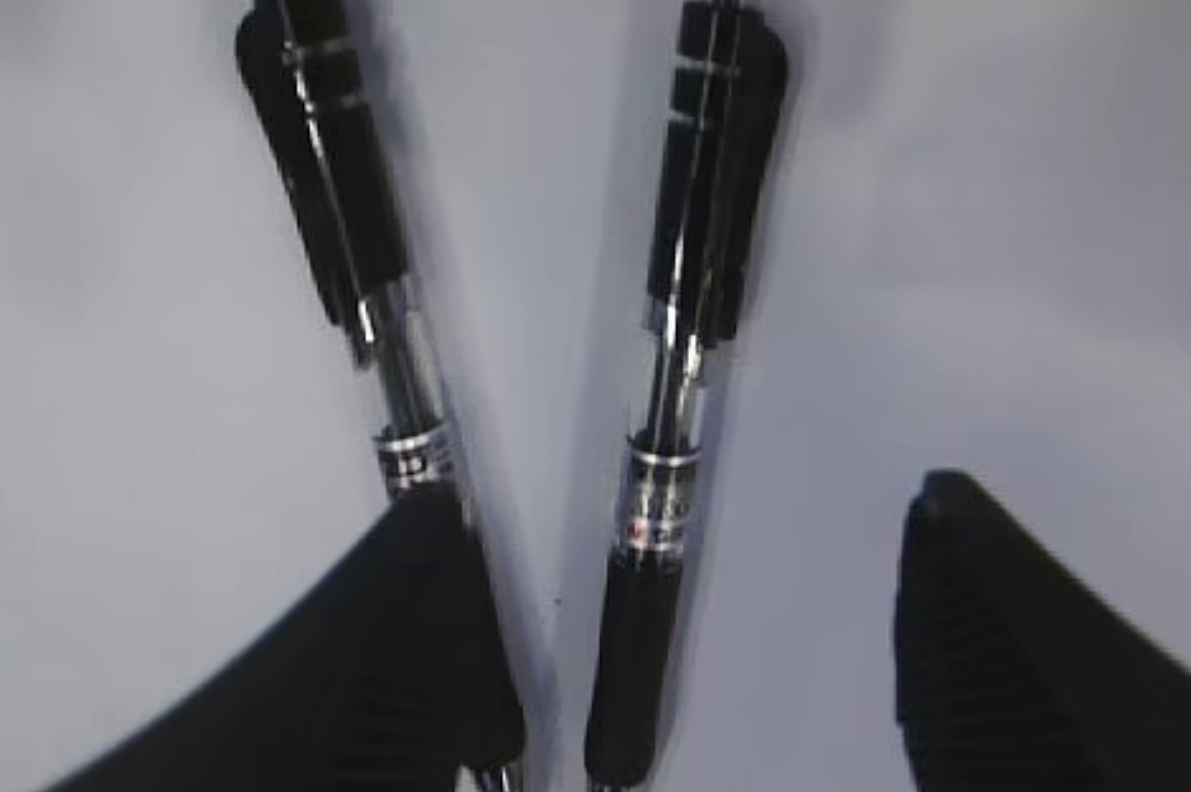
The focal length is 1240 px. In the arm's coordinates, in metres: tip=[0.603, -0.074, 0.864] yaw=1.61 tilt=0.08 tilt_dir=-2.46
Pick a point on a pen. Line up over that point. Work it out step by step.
Pen: at (730, 77)
Going straight down, the gripper lands at: (688, 275)
Offset right in the picture ≈ 0.005 m
Offset up in the picture ≈ 0.028 m
Picture right, in the arm's axes = (cos(yaw), sin(yaw)) = (cos(1.61), sin(1.61)) = (-0.039, 0.999)
Picture up, in the arm's axes = (-sin(yaw), cos(yaw)) = (-0.999, -0.039)
Move = offset right × picture right + offset up × picture up = 0.005 × (-0.039, 0.999) + 0.028 × (-0.999, -0.039) = (-0.028, 0.004) m
New position = tip + move = (0.603, -0.074) + (-0.028, 0.004) = (0.575, -0.070) m
Distance to move = √((-0.028)² + 0.004²) = 0.028 m
Lined up already (within 0.02 m)? 0.028 ≥ 0.02, so no
